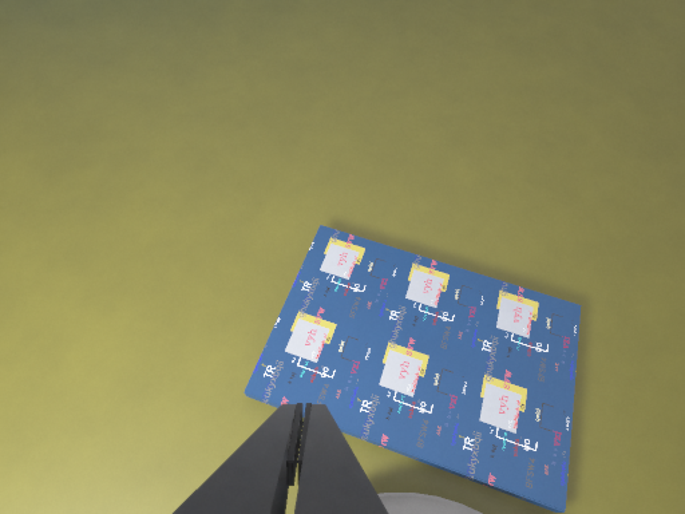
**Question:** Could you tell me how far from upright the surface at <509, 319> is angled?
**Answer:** 90 deg.

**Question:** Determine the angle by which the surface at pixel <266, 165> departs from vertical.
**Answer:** 90 deg.

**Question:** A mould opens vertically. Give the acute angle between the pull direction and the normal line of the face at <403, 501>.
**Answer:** 47 deg.

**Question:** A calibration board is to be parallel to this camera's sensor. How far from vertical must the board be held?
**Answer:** 59 deg.

